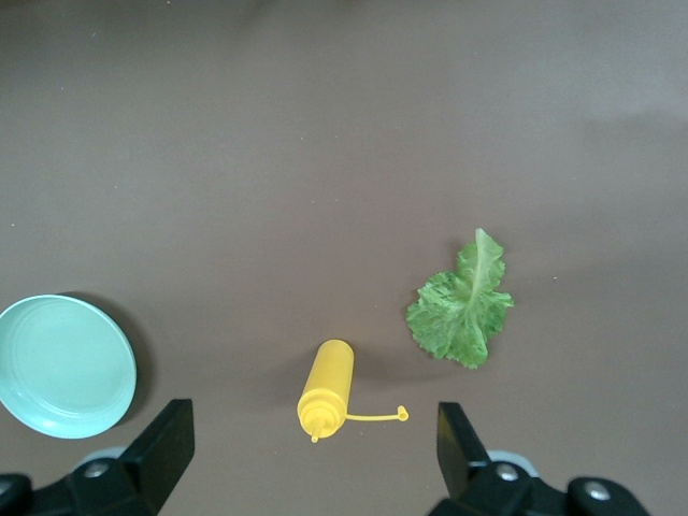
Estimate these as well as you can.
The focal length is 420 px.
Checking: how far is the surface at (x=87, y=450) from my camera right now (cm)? 58 cm
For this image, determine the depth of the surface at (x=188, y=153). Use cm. 50 cm
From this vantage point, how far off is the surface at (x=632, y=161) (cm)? 47 cm
